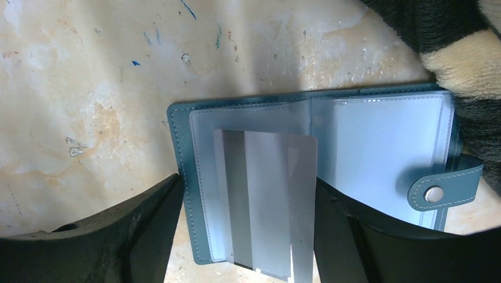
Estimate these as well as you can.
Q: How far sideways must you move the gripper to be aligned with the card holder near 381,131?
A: 7.1 cm to the right
